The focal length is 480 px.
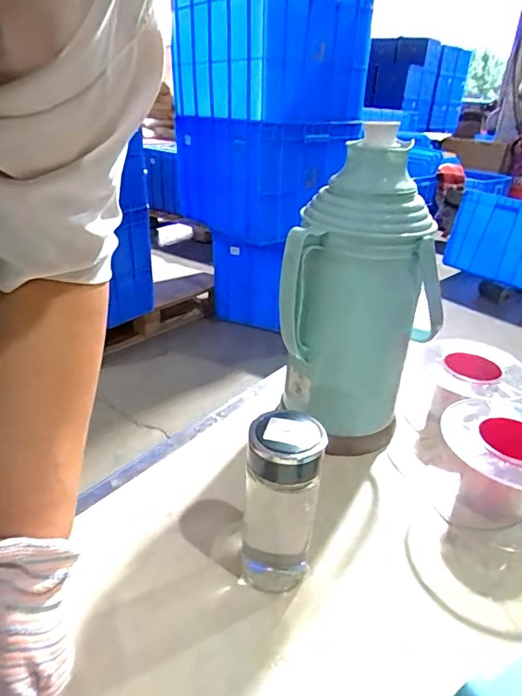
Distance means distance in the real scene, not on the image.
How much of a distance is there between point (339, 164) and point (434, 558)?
143.4 cm

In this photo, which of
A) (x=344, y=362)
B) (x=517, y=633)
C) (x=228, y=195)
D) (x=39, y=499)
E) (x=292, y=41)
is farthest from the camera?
(x=228, y=195)

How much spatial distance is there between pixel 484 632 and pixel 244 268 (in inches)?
63.78

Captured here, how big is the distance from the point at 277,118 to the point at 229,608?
1722 mm

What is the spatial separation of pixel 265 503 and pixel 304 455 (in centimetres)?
6.6

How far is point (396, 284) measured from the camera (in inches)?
21.71

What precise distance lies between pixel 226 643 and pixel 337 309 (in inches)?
14.36

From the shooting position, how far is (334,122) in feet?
5.40

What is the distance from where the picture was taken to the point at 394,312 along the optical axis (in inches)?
22.58

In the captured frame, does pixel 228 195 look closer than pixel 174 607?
No

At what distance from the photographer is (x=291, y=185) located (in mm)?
1760

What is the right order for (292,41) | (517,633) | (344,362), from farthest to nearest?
(292,41) → (344,362) → (517,633)

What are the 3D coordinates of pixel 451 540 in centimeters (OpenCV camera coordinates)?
(20.6, 20.9, 51.5)

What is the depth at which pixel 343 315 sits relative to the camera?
57.8cm

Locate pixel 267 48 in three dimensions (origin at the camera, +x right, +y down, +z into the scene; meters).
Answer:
(0.024, -1.050, 1.669)

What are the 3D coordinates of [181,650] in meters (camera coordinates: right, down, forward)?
(-0.067, 0.257, 0.404)

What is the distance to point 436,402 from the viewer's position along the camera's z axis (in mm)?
701

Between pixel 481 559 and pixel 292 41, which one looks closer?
pixel 481 559

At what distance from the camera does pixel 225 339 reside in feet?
6.63

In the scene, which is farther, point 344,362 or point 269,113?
point 269,113

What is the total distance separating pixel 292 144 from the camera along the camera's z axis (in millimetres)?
1749

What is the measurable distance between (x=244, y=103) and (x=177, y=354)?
100.1cm

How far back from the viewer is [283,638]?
416 millimetres
